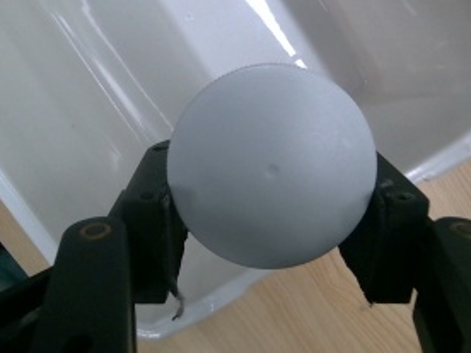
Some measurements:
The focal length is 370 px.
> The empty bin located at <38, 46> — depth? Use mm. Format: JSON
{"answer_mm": 247}
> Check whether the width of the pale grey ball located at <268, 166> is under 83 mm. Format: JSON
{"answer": true}
